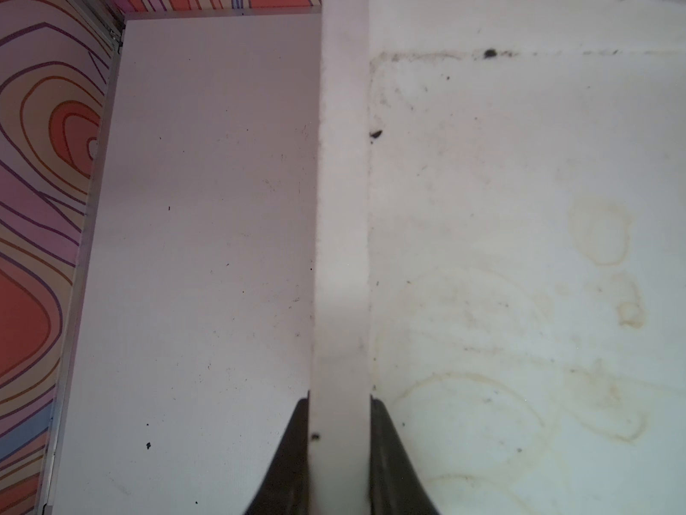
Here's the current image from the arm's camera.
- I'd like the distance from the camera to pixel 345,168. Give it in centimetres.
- Roughly 8.6 cm.
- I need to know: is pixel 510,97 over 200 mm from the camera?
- No
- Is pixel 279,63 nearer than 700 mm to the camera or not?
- Yes
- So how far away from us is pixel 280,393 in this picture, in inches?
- I'd say 13.0 in.
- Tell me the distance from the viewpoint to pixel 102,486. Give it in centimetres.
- Looks like 32.0 cm.
